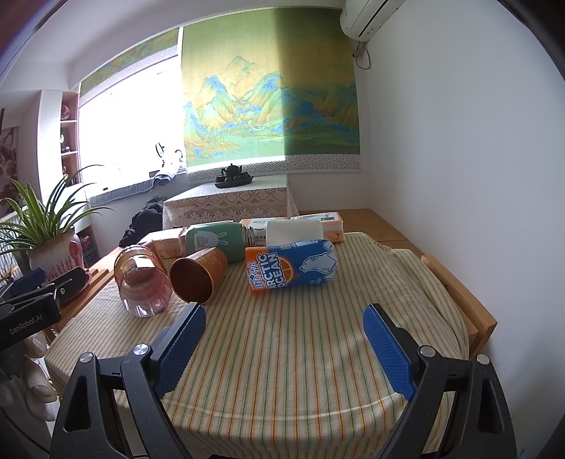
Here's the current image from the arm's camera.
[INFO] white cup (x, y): (294, 231)
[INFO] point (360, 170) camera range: 65.9 inches
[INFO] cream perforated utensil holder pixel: no cream perforated utensil holder in view
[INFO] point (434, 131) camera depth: 29.6 inches
